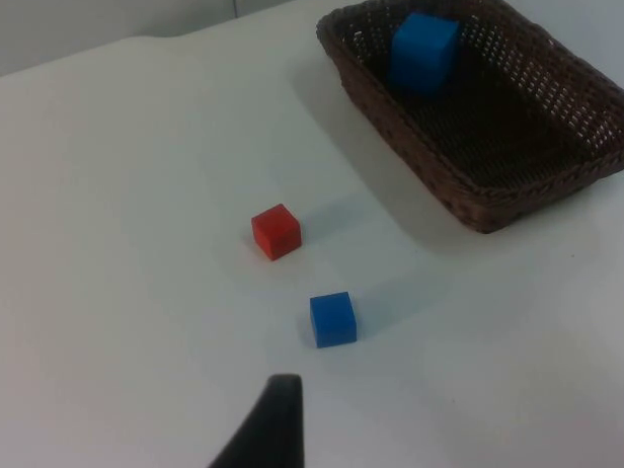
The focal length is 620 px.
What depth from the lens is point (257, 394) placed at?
0.425 meters

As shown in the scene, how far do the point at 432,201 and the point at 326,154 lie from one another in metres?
0.111

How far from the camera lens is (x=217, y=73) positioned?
2.218ft

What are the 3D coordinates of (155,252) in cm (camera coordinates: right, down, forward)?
(-12.8, 1.5, 51.1)

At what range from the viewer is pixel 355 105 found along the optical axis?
0.628 meters

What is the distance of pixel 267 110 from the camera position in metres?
0.631

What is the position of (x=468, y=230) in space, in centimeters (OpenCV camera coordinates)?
(13.1, -0.3, 51.8)

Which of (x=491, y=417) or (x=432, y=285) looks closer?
(x=491, y=417)

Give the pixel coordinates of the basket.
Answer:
[478, 187]

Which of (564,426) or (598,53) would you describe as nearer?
(564,426)

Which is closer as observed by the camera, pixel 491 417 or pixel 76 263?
pixel 491 417

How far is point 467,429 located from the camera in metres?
0.405

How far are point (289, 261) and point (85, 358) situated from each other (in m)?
0.167

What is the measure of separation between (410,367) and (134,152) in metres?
0.333

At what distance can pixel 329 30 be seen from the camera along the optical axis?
594mm

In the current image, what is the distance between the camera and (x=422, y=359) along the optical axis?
43.9 cm

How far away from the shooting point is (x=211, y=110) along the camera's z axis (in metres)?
0.634

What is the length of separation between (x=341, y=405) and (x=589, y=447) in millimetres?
159
